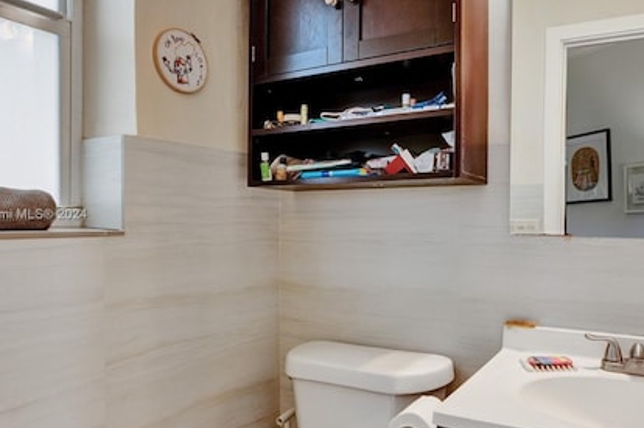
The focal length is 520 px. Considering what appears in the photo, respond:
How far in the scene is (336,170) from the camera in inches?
56.8

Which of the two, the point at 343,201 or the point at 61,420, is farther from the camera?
the point at 343,201

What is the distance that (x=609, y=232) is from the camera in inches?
46.9

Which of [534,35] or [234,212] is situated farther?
[234,212]

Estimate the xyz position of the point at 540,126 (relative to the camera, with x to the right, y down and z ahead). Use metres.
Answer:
(0.56, -0.22, 1.28)

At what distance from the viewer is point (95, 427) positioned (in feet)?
4.06

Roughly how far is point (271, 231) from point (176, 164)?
41 cm

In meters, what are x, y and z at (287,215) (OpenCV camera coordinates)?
(-0.11, 0.01, 1.73)

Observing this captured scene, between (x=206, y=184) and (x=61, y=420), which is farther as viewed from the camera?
(x=206, y=184)

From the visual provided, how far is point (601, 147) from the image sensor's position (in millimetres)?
1205

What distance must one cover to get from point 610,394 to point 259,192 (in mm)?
1121

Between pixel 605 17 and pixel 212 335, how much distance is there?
133 centimetres

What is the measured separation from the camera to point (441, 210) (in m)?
1.43

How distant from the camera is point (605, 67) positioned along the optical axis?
3.95 ft

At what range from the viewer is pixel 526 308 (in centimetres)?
129

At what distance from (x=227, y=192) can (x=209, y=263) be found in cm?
22

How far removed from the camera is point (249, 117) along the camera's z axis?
157cm

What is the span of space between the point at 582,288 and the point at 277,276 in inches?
37.1

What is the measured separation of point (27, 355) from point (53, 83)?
0.66 metres

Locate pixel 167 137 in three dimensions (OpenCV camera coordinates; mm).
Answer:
(-393, -197, 1406)

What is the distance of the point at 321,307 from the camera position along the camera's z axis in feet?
5.42
